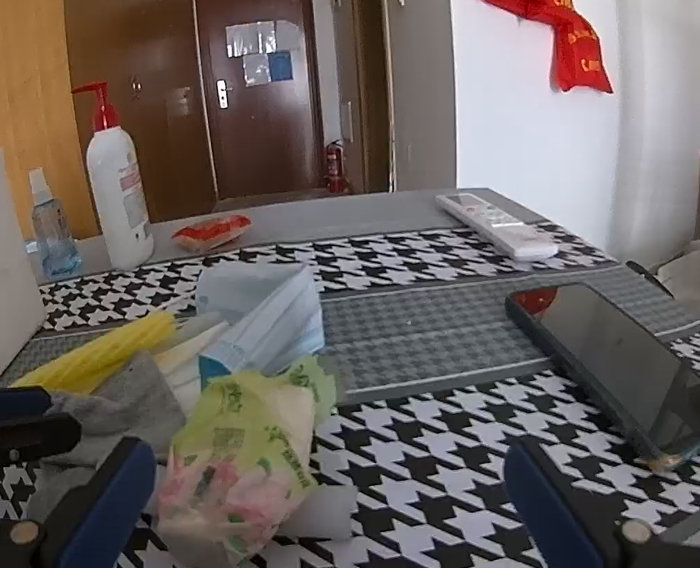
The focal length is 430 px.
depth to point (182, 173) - 8.5 ft
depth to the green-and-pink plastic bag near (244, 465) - 0.4 ft
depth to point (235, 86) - 11.1 ft
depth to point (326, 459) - 0.6 ft
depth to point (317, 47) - 11.0 ft
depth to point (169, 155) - 7.6 ft
